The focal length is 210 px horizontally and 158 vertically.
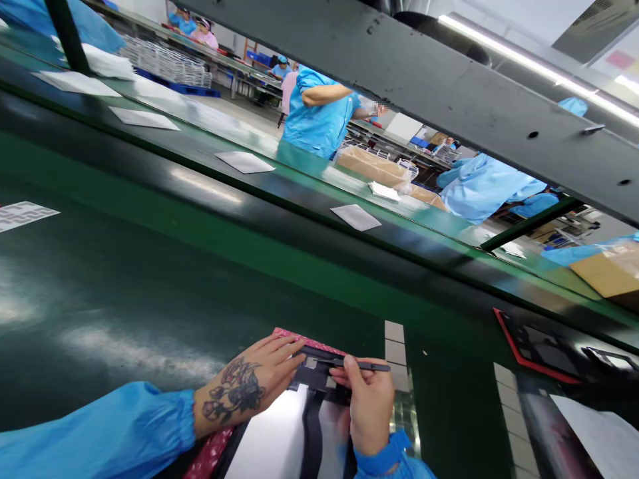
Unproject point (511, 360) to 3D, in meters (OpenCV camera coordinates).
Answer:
(0.494, 0.413, 0.498)

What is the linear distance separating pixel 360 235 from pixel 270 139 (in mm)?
1283

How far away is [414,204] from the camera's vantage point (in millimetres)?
1174

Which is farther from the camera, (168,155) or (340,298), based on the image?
(168,155)

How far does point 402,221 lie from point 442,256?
1.086 ft

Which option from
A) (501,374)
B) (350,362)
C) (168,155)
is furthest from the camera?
(168,155)

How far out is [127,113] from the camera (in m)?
0.808

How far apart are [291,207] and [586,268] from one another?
2.402 meters

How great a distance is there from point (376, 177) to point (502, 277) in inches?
40.67

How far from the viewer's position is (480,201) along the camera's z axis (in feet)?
4.739

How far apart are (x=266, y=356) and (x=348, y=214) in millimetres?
606

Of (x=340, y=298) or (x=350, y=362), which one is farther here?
(x=340, y=298)

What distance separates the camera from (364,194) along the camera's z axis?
1043 mm

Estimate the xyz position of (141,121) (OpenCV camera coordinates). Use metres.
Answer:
(-0.651, -0.582, 0.811)

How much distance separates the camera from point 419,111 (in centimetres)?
16.5

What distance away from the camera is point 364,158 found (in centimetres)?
155.2

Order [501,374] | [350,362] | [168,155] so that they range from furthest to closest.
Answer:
[168,155] > [501,374] > [350,362]

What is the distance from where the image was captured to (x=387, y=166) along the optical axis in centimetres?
153.3

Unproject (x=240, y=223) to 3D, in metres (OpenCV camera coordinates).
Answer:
(-0.201, -0.057, 0.551)

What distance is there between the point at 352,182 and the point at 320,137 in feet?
1.480

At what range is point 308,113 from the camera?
115.2 cm

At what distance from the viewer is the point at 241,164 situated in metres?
0.822
